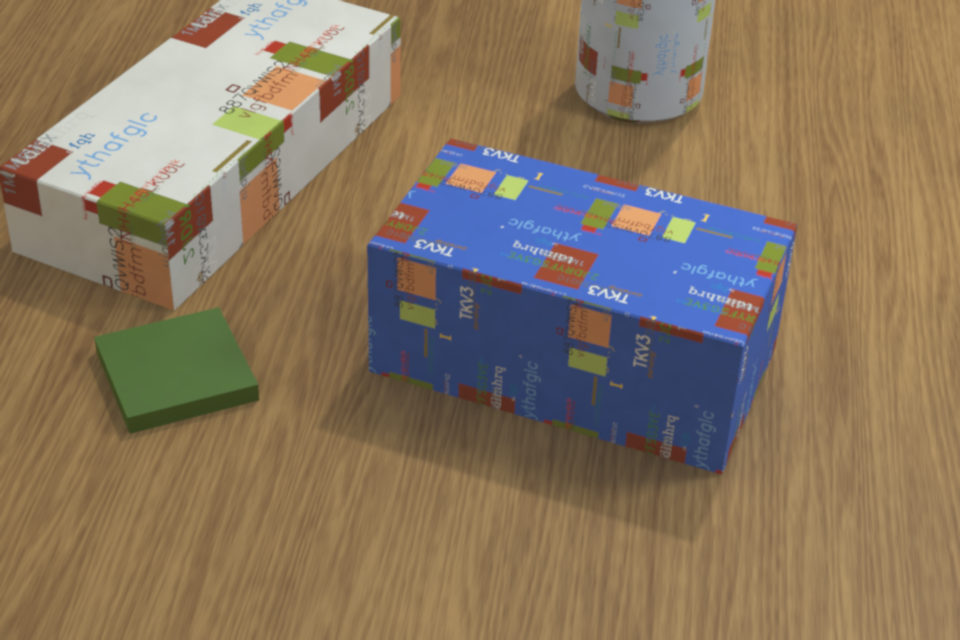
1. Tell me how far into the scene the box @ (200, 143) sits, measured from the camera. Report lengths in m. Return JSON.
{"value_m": 0.780}
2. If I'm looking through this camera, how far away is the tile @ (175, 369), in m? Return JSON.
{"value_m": 0.717}
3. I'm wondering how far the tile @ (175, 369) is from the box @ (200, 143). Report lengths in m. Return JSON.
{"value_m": 0.120}
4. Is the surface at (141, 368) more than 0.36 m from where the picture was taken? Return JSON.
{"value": true}
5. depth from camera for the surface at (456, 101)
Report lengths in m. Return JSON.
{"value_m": 0.905}
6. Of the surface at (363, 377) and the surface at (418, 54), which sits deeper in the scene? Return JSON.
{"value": "surface at (418, 54)"}
